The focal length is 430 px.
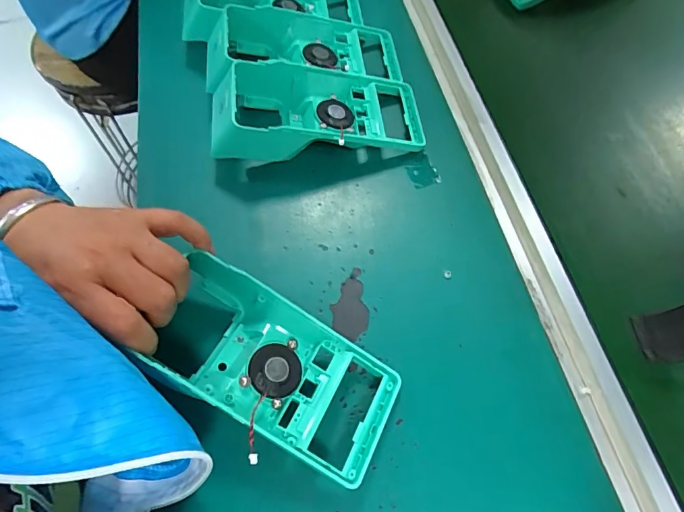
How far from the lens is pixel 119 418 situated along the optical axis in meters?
0.202

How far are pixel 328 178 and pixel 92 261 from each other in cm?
21.2

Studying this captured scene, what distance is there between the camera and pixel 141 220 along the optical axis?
269mm

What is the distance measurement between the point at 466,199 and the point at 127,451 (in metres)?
0.309

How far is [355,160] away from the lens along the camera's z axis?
397 mm

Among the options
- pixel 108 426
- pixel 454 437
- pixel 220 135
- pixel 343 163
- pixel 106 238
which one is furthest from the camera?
pixel 343 163

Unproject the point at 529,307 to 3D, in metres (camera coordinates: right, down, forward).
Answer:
(0.145, 0.040, 0.336)

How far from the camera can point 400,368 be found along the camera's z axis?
309 millimetres

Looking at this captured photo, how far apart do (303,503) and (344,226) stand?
8.07 inches

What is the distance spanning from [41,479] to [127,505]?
0.083 meters

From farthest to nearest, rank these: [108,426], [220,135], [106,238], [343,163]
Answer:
[343,163]
[220,135]
[106,238]
[108,426]

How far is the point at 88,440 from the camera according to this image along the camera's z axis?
0.191 meters

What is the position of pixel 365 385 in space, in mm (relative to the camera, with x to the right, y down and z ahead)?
(16, 91, 304)

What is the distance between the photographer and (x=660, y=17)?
487 mm

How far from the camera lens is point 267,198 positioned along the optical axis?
37.8 cm

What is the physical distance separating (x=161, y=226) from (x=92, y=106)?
731 mm

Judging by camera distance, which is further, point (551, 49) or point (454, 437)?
point (551, 49)

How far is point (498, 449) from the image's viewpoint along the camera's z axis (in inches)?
11.26

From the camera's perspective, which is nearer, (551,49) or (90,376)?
(90,376)

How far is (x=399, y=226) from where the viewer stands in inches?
14.22

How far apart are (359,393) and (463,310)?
0.101 m

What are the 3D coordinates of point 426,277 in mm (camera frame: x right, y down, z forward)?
(67, 17, 341)

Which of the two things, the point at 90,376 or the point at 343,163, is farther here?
the point at 343,163
